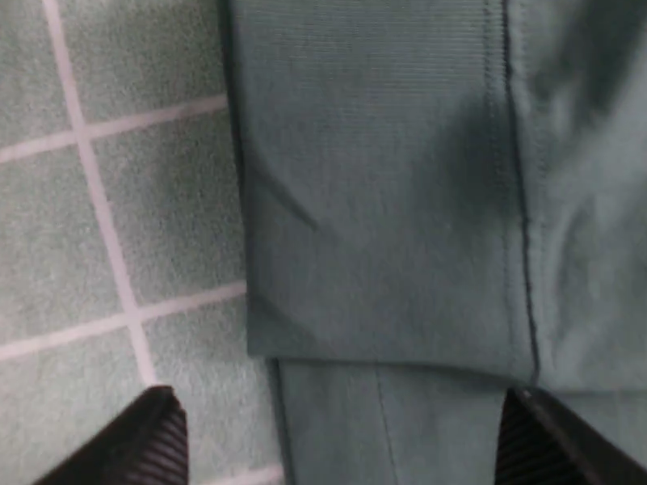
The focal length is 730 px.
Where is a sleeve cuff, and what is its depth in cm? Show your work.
Position in the image: (374, 199)
Edges: (239, 181), (518, 157)
Span in the image = √((518 − 239)² + (181 − 157)²) = 280 px
True span ≈ 5.8 cm
Depth = focal length × true span ÷ span in the image = 730 × 5.8 ÷ 280 = 15.1 cm
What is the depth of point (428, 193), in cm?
15.1
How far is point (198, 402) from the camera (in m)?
0.154
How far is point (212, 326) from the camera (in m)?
0.154
